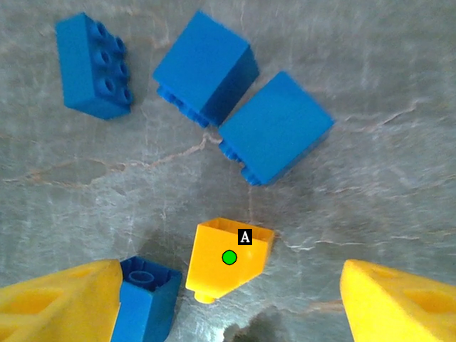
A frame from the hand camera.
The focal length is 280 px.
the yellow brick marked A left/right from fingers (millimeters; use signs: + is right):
-1
